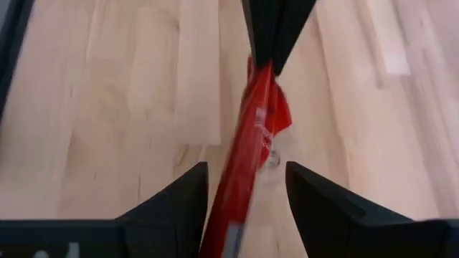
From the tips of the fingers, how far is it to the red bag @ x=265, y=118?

~1.1 in.

